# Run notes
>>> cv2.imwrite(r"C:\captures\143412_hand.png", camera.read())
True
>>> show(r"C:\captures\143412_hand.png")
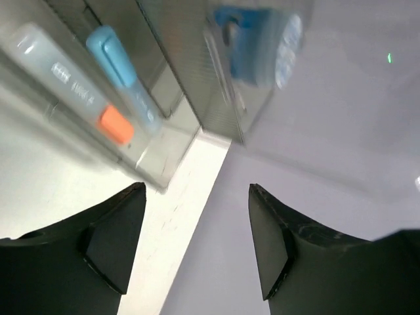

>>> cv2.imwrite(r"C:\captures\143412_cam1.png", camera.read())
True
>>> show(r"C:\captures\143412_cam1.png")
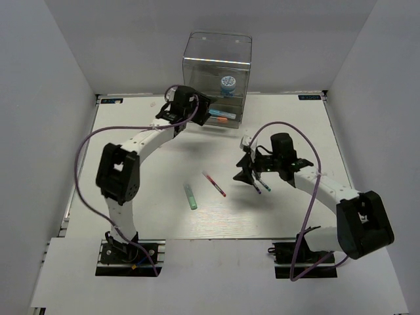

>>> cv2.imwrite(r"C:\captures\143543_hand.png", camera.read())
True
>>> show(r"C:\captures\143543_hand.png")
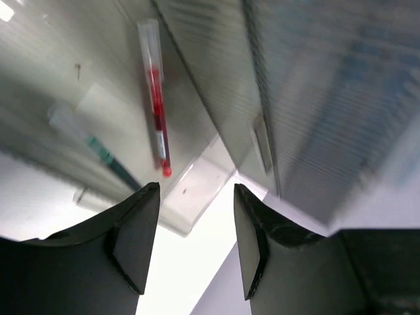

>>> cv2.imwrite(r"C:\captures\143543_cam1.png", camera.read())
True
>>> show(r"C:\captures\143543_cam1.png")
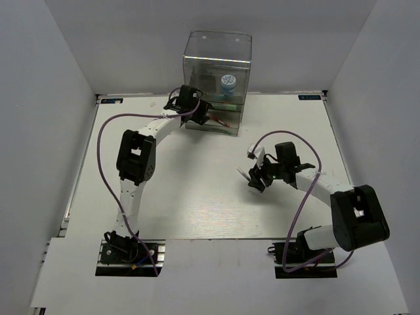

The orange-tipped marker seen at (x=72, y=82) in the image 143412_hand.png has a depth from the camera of 7 inches.
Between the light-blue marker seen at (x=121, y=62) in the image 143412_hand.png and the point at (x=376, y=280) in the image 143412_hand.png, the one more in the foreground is the point at (x=376, y=280) in the image 143412_hand.png.
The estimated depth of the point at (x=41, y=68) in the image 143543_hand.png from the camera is 5 inches.
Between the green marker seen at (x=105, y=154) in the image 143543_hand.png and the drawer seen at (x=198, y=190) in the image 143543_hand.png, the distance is 7 inches.
